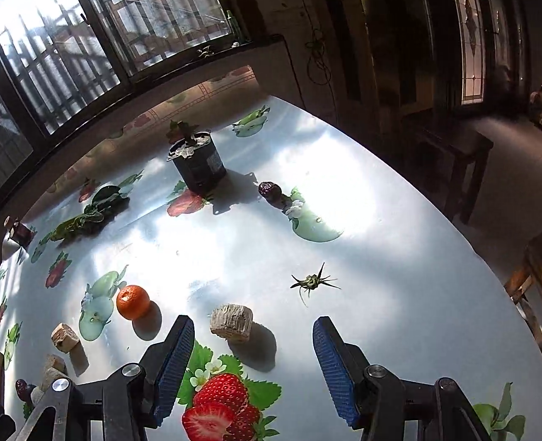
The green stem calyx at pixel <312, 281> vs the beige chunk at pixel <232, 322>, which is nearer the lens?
The beige chunk
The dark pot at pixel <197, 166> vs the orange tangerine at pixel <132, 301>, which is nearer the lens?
The orange tangerine
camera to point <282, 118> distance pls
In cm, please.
Approximately 37.3 cm
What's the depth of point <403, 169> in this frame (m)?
Approximately 1.244 m
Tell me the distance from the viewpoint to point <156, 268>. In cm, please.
Approximately 24.4 cm
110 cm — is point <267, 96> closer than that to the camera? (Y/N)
Y
